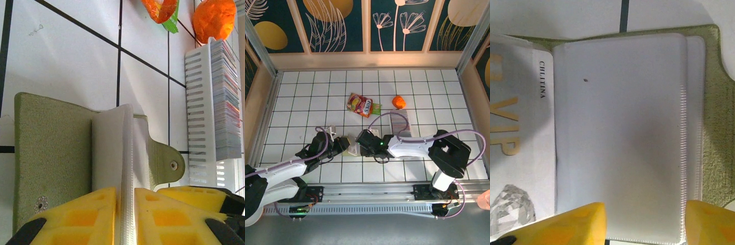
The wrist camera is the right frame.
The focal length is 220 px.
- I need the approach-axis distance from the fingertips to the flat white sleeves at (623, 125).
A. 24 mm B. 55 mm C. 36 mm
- A. 24 mm
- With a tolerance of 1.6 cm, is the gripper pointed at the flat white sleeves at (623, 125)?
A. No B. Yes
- A. No
